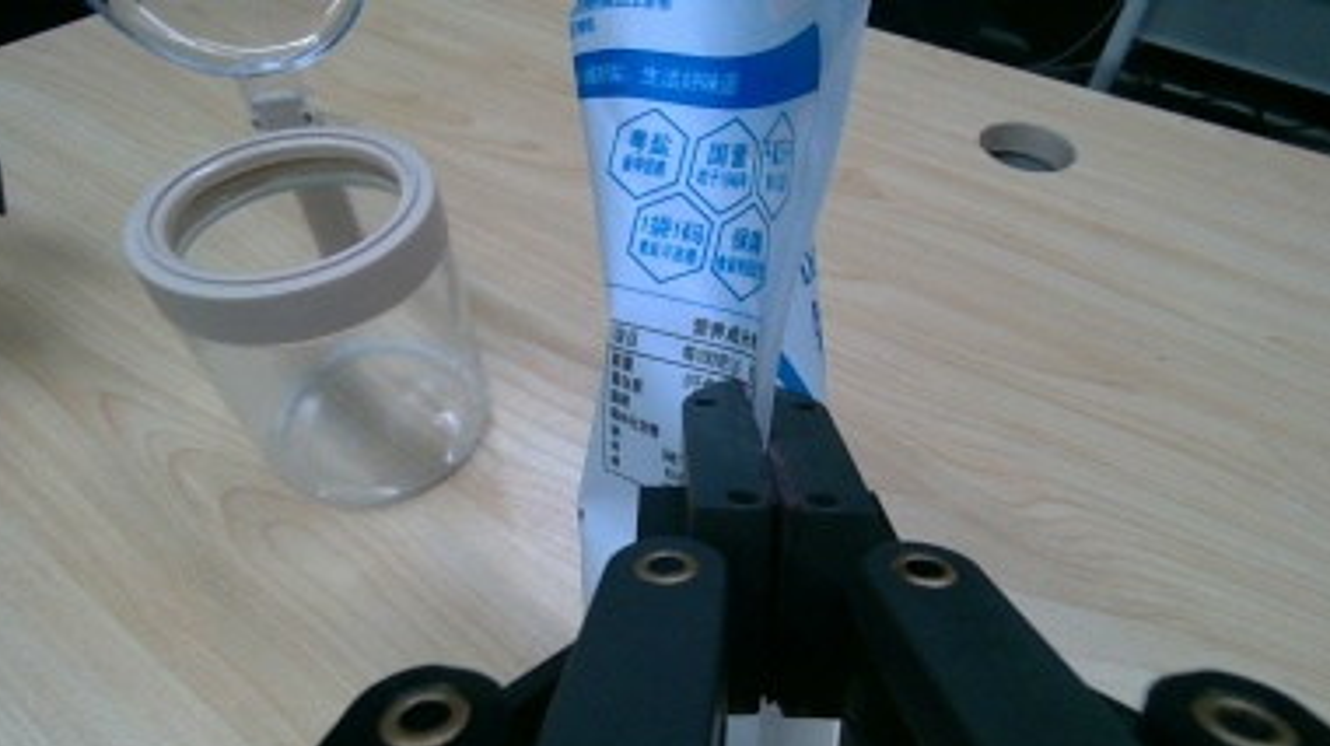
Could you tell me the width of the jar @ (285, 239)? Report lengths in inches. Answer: 2.7 in
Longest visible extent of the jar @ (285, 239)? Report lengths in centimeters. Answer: 11.4 cm
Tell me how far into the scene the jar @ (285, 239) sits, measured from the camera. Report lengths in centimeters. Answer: 23.6 cm
